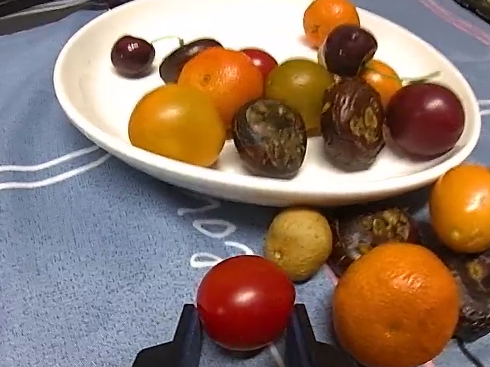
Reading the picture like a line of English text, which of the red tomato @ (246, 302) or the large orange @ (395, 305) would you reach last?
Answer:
the large orange
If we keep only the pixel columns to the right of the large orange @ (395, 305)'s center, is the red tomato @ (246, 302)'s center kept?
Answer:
no
